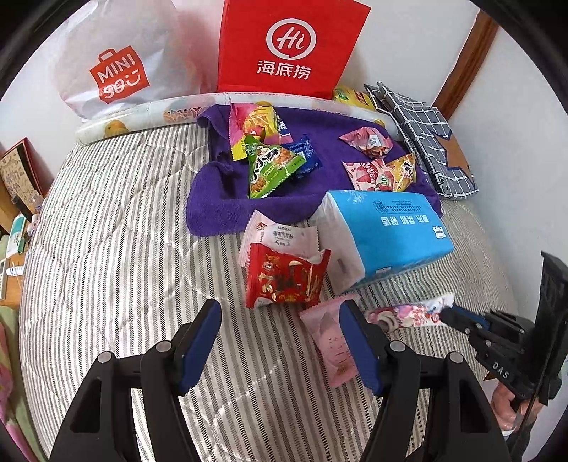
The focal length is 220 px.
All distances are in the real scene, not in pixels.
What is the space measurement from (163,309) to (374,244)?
0.617 ft

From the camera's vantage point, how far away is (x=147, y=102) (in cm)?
24.4

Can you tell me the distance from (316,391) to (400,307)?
0.342ft

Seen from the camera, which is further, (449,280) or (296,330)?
(449,280)

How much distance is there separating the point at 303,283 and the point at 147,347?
143 mm

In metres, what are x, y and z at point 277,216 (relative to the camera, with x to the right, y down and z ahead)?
(-0.003, -0.029, 0.209)

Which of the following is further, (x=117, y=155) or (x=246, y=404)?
(x=117, y=155)

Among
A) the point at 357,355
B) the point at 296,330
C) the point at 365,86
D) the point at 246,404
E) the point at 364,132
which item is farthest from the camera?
the point at 365,86

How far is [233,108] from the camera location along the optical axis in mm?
245

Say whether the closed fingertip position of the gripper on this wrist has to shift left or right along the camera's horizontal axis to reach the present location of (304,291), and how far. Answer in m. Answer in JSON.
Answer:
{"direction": "right", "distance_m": 0.019}

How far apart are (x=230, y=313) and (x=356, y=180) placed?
0.772 feet

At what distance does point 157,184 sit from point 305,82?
1.034 ft

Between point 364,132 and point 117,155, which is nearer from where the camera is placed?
point 117,155

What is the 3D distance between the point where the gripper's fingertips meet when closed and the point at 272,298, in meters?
0.045

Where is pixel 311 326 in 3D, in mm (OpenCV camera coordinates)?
(26, 68, 176)

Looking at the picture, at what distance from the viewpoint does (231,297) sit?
0.184 metres

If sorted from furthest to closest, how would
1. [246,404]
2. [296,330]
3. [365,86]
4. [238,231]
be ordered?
1. [365,86]
2. [238,231]
3. [296,330]
4. [246,404]

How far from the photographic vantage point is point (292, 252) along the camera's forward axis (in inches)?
7.84

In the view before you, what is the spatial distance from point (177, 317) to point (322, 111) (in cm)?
37.5

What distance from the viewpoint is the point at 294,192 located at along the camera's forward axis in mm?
251

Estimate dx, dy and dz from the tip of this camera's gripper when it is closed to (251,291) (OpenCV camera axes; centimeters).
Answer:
(-2.4, 0.3, 5.0)

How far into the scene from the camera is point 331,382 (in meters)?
0.154

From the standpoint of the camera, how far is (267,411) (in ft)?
0.457

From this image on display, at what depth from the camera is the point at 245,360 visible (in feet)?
0.518

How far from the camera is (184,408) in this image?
12.6 cm

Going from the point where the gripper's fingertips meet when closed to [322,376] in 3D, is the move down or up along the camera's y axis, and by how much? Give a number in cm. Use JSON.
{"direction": "down", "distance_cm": 7.7}

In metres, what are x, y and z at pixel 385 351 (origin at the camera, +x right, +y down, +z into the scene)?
(0.041, 0.041, 0.071)
